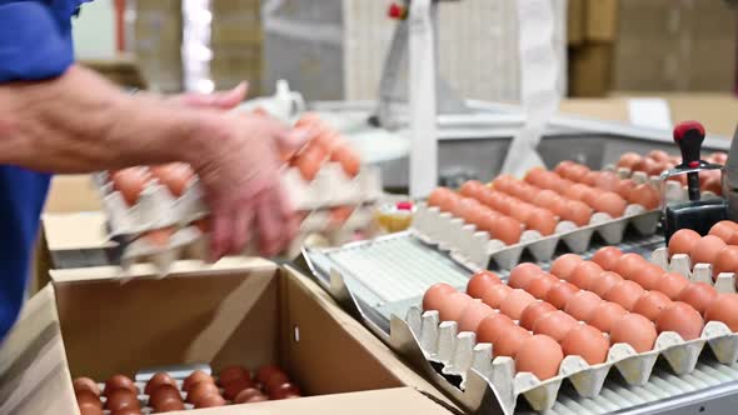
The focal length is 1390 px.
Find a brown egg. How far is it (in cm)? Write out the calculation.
Position in the image: (681, 320)
Endpoints: (659, 315), (703, 326)
Span in the image = √((703 − 659)² + (326 − 315)²) = 45 px
Physical span ≈ 4.6 cm
Depth = focal length × physical span ÷ span in the image = 1390 × 4.6 ÷ 45 = 142.1 cm
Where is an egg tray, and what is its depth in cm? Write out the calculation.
Position in the image: (194, 205)
Endpoints: (106, 210), (379, 183)
Span in the image = √((379 − 106)² + (210 − 183)²) = 274 px
Physical span ≈ 29.6 cm
Depth = focal length × physical span ÷ span in the image = 1390 × 29.6 ÷ 274 = 150.2 cm
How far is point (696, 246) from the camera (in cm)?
158.2
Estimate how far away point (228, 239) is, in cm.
126.8
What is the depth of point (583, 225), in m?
1.817
